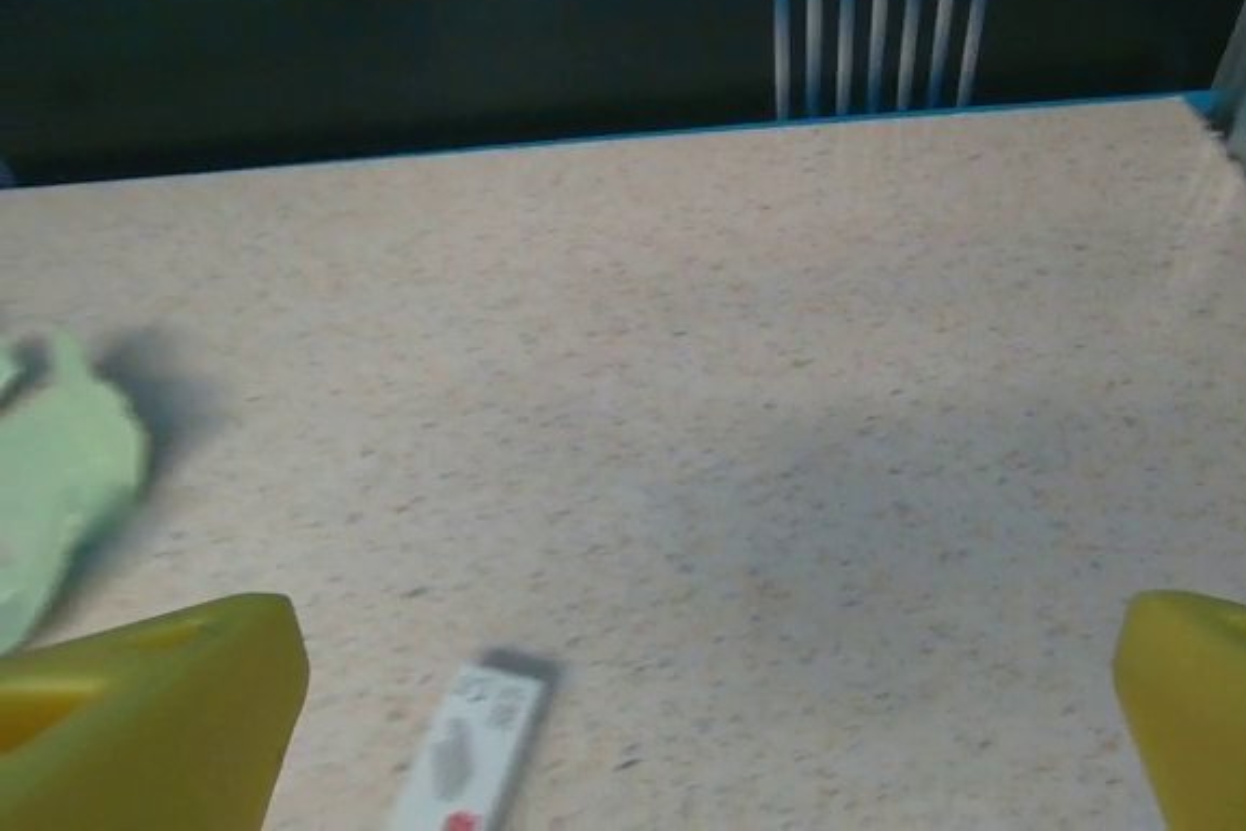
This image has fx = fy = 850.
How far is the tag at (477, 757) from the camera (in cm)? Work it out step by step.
Actual size ~ 3.0 cm
Endpoints: (427, 738), (515, 772)
Apparent size = sqrt((515 - 427)**2 + (772 - 738)**2) = 94 px
Distance from the camera = focal length * actual size / apparent size = 850 * 3.0 / 94 = 27.1 cm
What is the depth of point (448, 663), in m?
0.294
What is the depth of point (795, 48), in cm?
49.2
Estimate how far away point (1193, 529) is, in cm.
30.5
